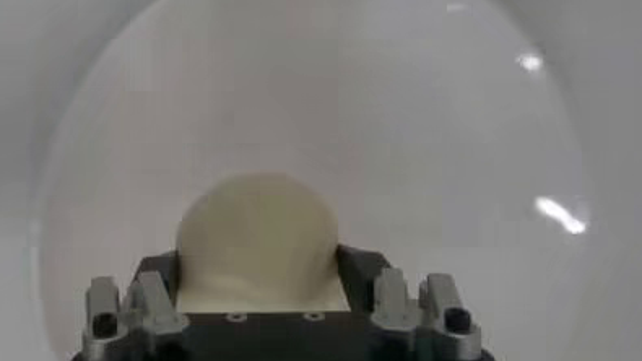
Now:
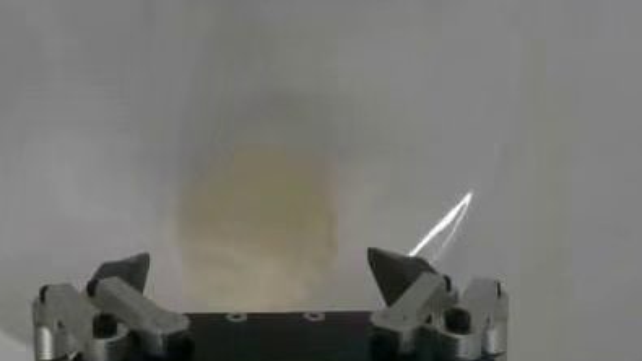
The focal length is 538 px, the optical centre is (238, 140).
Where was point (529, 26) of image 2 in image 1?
[598, 235]
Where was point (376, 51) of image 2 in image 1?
[459, 248]
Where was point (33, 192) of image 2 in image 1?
hidden
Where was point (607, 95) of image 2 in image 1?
out of view
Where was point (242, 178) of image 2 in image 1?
hidden
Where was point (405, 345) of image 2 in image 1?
on the gripper
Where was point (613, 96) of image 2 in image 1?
out of view
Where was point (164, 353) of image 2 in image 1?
on the gripper
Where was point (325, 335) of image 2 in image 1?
on the gripper
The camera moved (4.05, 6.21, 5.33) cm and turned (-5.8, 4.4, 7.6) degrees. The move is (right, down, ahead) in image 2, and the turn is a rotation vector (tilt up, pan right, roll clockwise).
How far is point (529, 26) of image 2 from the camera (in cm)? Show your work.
Match in image 1: (598, 235)
Lens distortion: small
With the camera's turn undone = (598, 235) rotated by (5.8, -4.4, -7.6) degrees = (544, 134)
Shift in y = 134 - 26 = 108 px
Pixels from centre = 134 - 140 = -6 px
Depth = (focal length * move down - pixels from centre * move ahead) / shift = (538 * 6.21 - (-6) * 5.33) / 108 = (3340.98 - (-31.98)) / 108 = 3372.96 / 108 = 31.2 cm
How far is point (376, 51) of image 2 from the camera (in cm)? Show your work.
Match in image 1: (459, 248)
Lens distortion: small
With the camera's turn undone = (459, 248) rotated by (5.8, -4.4, -7.6) degrees = (418, 164)
Shift in y = 164 - 51 = 113 px
Pixels from centre = 164 - 140 = 24 px
Depth = (focal length * move down - pixels from centre * move ahead) / shift = (538 * 6.21 - 24 * 5.33) / 113 = (3340.98 - 127.92) / 113 = 3213.06 / 113 = 28.4 cm
